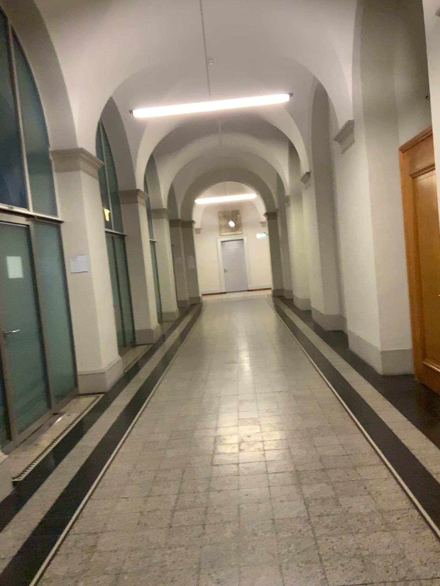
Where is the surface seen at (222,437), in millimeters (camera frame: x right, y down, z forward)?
(28, 1272, 4125)

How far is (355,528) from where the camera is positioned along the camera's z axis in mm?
2623

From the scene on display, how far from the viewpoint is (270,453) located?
371cm

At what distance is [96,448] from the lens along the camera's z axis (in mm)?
4137

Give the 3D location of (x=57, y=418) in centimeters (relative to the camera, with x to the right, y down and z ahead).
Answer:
(-162, 132, 489)

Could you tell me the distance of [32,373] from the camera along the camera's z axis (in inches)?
192

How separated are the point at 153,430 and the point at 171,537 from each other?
1759 mm

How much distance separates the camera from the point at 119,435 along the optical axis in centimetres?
440

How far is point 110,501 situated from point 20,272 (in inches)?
102

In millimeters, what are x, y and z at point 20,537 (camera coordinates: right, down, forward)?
(-1159, 1471, 2859)

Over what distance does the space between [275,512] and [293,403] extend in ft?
6.70

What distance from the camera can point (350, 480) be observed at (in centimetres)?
316

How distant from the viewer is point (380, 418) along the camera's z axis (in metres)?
4.20

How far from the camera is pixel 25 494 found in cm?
341

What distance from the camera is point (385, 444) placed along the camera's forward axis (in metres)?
3.68

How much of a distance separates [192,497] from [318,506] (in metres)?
0.80
